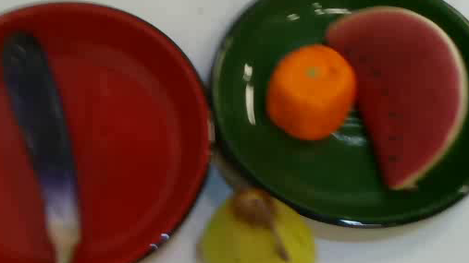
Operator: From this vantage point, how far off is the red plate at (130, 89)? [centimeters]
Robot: 47.2
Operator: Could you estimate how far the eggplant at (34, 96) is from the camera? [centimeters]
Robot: 42.8
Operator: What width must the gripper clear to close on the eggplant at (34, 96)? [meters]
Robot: 0.032
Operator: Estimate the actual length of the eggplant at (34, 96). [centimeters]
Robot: 18.0
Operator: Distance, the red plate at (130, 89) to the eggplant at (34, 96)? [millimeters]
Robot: 83
